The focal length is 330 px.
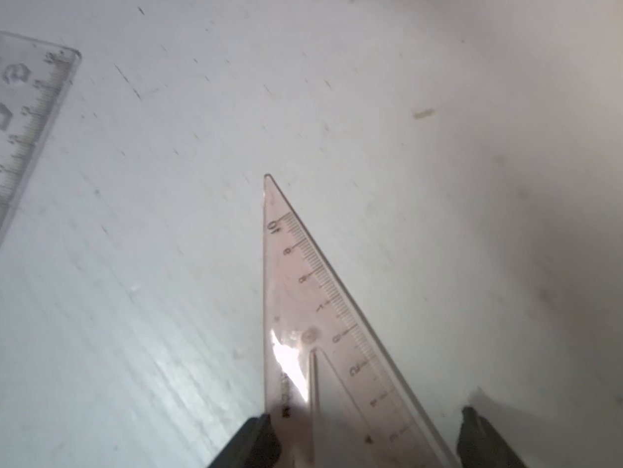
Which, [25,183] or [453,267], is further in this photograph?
[25,183]

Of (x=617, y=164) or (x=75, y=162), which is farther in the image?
(x=75, y=162)

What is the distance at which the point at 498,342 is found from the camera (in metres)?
0.094

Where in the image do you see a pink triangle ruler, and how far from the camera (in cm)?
(325, 310), 10.2 cm

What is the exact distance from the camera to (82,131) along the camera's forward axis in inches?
5.00

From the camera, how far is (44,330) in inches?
4.47

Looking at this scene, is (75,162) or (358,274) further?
(75,162)

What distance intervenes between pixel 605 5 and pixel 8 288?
0.224 metres

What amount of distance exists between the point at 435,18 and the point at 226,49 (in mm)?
77

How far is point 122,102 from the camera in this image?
128 mm

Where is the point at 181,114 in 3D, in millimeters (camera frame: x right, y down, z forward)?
(-43, -38, 124)

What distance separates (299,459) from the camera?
0.093 metres

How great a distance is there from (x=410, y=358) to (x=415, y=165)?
0.191 ft

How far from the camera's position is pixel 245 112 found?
0.121 metres

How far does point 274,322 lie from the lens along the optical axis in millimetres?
104

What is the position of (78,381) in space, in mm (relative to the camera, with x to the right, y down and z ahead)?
(-67, 41, 109)

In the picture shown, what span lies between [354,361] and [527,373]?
5.3 centimetres

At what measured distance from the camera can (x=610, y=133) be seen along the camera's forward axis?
4.03 inches
